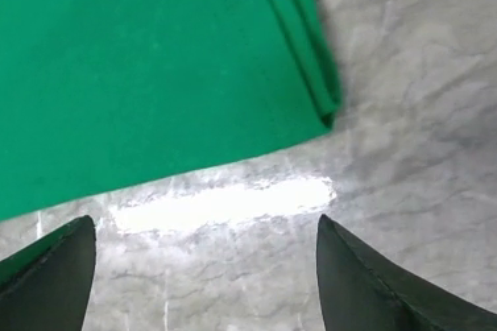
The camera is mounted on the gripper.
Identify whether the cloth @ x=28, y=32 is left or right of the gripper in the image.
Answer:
left
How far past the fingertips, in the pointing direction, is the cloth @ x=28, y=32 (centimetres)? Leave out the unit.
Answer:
11.3
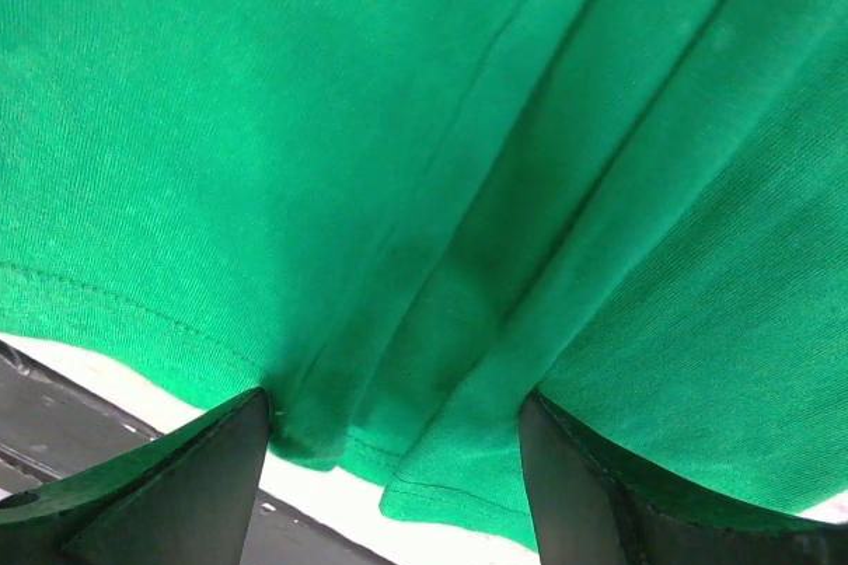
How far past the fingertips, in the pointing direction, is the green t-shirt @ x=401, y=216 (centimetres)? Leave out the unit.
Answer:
1.4
